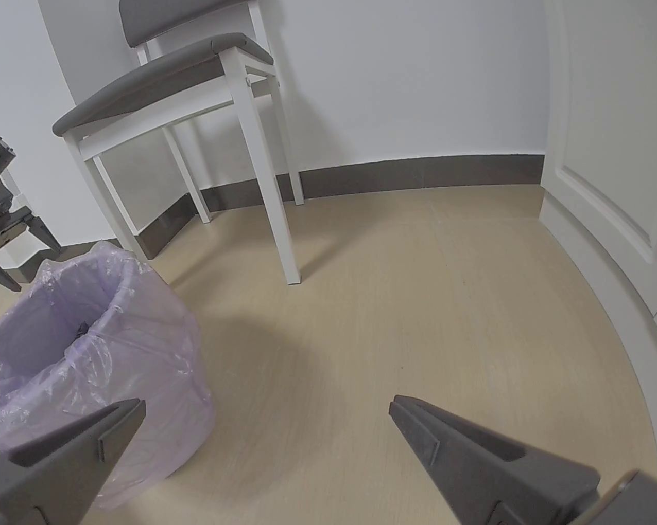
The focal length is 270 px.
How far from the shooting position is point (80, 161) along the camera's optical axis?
333mm

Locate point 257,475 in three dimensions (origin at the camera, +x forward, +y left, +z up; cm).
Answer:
(25.3, 7.0, -25.3)

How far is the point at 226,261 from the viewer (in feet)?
2.043

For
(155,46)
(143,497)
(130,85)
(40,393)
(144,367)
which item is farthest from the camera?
(155,46)

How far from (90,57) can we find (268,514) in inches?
41.03

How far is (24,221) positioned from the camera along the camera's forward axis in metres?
0.224

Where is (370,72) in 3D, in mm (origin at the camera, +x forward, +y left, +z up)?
(614, -130, 482)

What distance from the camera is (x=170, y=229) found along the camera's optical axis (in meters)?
0.775

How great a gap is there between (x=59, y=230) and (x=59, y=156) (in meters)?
0.353

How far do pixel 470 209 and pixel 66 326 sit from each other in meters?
0.853

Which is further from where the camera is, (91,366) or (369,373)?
(369,373)

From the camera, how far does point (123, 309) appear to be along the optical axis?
16.2cm

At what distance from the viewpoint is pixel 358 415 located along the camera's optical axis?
0.312m

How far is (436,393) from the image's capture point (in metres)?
0.322

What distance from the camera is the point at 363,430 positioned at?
0.295m

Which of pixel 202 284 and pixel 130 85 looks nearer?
pixel 130 85

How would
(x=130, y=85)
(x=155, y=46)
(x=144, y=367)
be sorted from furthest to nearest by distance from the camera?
(x=155, y=46) > (x=130, y=85) > (x=144, y=367)

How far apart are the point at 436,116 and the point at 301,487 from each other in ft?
2.729

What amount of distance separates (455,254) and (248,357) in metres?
0.438

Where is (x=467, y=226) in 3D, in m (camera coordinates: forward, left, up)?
(0.605, -0.324, 0.082)

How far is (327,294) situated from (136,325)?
1.166 ft

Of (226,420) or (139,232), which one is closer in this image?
(226,420)

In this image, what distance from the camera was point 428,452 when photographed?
0.238 ft
